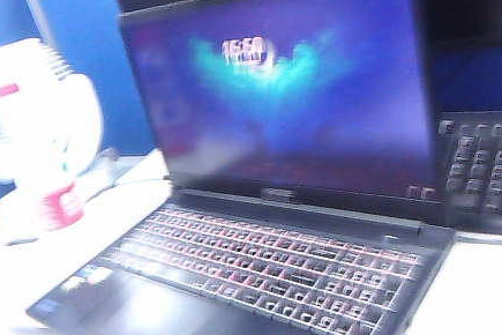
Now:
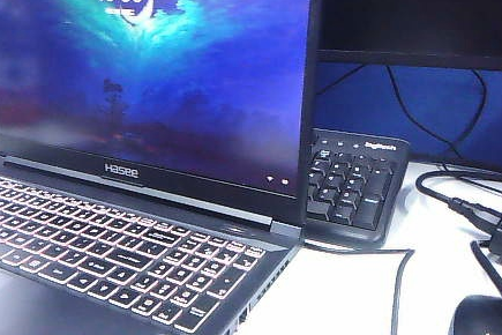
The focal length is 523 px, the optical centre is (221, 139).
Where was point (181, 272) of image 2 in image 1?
[347, 286]
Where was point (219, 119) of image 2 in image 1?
[353, 142]
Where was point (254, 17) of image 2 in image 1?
[366, 52]
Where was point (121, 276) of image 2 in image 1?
[298, 295]
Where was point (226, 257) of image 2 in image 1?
[384, 266]
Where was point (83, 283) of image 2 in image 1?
[269, 305]
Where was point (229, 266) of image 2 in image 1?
[388, 275]
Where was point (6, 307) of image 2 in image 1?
[217, 333]
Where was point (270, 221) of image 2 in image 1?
[419, 224]
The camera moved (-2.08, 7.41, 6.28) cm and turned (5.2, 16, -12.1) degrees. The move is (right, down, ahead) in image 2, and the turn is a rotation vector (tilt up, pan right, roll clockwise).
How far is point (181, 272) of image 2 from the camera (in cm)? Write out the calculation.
Same point in image 1: (347, 286)
Lens distortion: small
With the camera's turn undone = (347, 286) rotated by (-5.2, -16, 12.1) degrees = (162, 343)
Disparity in y = 343 − 272 = 71 px
Pixels from centre = 343 − 139 = 204 px
Depth = (focal length × move down − pixels from centre × move ahead) ÷ disparity = (523 × 7.41 − 204 × 6.28) ÷ 71 = (3875.43 − 1281.12) ÷ 71 = 2594.31 ÷ 71 = 36.5 cm
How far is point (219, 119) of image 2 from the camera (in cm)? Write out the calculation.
Same point in image 1: (353, 142)
Lens distortion: small
With the camera's turn undone = (353, 142) rotated by (-5.2, -16, 12.1) degrees = (197, 201)
Disparity in y = 201 − 119 = 82 px
Pixels from centre = 201 − 139 = 62 px
Depth = (focal length × move down − pixels from centre × move ahead) ÷ disparity = (523 × 7.41 − 62 × 6.28) ÷ 82 = (3875.43 − 389.36) ÷ 82 = 3486.07 ÷ 82 = 42.5 cm
